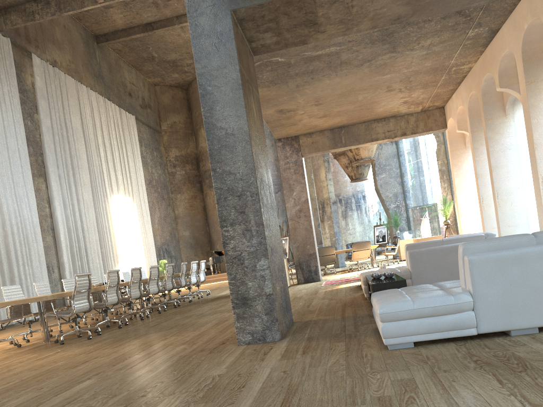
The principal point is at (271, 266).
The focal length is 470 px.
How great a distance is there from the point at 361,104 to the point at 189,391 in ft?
28.7

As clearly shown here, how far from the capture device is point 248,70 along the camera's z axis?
16.6ft

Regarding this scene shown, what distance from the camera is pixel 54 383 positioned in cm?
416

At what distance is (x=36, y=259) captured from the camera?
46.4 ft

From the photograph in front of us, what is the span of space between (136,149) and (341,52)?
56.2 ft

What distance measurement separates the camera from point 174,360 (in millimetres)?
4423

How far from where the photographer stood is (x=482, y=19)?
273 inches

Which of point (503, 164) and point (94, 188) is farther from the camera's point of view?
point (94, 188)

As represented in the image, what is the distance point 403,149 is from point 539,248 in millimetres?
24922

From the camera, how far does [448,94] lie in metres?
10.5

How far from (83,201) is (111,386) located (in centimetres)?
1500

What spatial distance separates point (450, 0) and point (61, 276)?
1411 cm

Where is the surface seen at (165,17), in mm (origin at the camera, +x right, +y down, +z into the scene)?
(-4489, -10584, 19776)

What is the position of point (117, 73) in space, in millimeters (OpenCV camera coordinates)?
(-7299, -9129, 22081)

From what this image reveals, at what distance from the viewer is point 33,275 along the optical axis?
1389cm

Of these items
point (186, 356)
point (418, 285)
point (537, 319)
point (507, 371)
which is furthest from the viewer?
point (186, 356)

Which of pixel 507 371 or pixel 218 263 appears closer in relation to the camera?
pixel 507 371

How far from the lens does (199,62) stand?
181 inches

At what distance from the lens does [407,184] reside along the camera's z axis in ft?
84.0

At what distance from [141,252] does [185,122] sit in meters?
10.1

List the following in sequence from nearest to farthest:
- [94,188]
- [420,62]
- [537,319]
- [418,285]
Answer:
[537,319] < [418,285] < [420,62] < [94,188]

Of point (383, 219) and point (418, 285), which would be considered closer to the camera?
point (418, 285)

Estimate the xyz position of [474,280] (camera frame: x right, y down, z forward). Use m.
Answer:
(1.48, 0.10, 3.39)
